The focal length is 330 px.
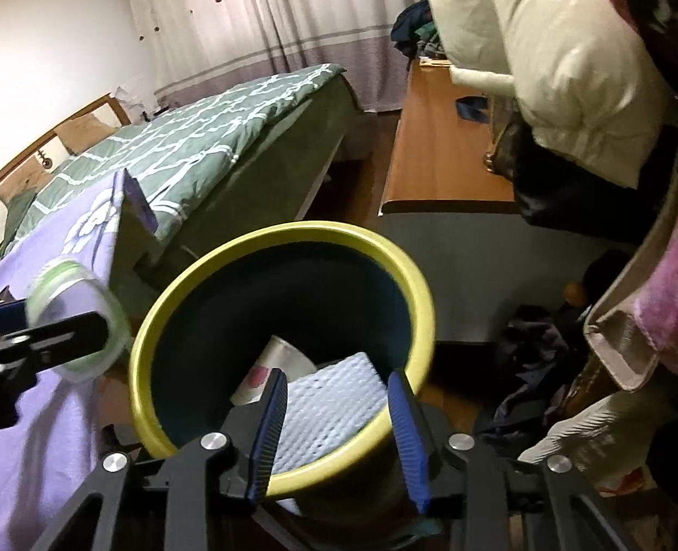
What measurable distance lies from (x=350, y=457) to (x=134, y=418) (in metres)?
0.150

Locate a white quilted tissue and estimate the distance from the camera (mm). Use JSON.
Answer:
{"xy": [334, 409], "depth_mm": 262}

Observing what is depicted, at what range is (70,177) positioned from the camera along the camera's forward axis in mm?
1606

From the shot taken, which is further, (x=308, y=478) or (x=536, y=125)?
(x=536, y=125)

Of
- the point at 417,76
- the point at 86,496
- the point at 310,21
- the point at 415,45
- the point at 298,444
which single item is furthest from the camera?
the point at 310,21

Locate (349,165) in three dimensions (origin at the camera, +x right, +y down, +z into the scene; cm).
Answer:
(6.9, -69.8, 204.2)

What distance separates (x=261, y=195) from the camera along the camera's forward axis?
98.9cm

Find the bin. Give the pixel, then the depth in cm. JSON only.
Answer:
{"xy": [150, 333], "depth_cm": 24.3}

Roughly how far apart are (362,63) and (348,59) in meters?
0.120

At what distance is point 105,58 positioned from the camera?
2032mm

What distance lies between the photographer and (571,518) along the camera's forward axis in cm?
4.2

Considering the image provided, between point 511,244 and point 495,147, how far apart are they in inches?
6.67

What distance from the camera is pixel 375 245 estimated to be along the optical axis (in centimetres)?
25.5

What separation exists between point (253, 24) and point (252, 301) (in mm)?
2982

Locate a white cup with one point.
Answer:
(264, 369)

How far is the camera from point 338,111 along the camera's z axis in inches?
65.34

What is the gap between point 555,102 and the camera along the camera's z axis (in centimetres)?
14.8

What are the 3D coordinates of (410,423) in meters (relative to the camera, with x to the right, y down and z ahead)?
(0.020, 0.041, 0.086)

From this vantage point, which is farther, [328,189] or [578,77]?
[328,189]

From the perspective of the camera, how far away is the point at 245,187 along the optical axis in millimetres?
917
